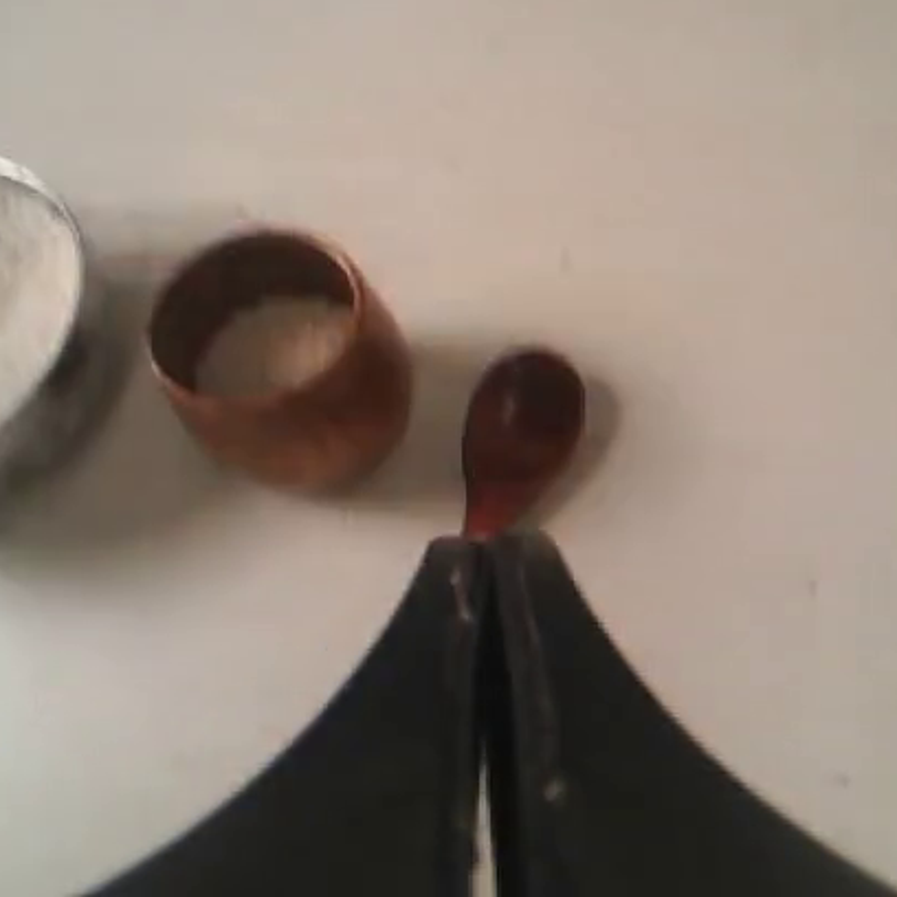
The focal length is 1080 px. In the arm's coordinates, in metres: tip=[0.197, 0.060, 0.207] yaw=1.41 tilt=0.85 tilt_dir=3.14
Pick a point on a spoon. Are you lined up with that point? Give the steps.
Spoon: at (526, 418)
Going straight down, the gripper lands at: (613, 787)
Gap right in the image ≈ -0.024 m
Gap up in the image ≈ 0.112 m
Image right, in the arm's axes = (cos(yaw), sin(yaw)) = (cos(1.41), sin(1.41)) = (0.160, 0.987)
Image up, in the arm's axes = (-sin(yaw), cos(yaw)) = (-0.987, 0.160)
Move = gap right · image right + gap up · image up = -0.024 · (0.160, 0.987) + 0.112 · (-0.987, 0.160) = (-0.114, -0.006) m
Target = tip + move = (0.197, 0.060) + (-0.114, -0.006) = (0.083, 0.054) m
Distance to move = √((-0.114)² + (-0.006)²) = 0.114 m
Lined up (within 0.02 m)? 0.114 ≥ 0.02, so no
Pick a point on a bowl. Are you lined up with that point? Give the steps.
Bowl: at (319, 434)
Going straight down, the gripper lands at: (613, 787)
Gap right in the image ≈ -0.080 m
Gap up in the image ≈ 0.091 m
Image right, in the arm's axes = (cos(yaw), sin(yaw)) = (cos(1.41), sin(1.41)) = (0.160, 0.987)
Image up, in the arm's axes = (-sin(yaw), cos(yaw)) = (-0.987, 0.160)
Move = gap right · image right + gap up · image up = -0.080 · (0.160, 0.987) + 0.091 · (-0.987, 0.160) = (-0.103, -0.064) m
Target = tip + move = (0.197, 0.060) + (-0.103, -0.064) = (0.094, -0.004) m
Distance to move = √((-0.103)² + (-0.064)²) = 0.121 m
Lined up (within 0.02 m)? 0.121 ≥ 0.02, so no
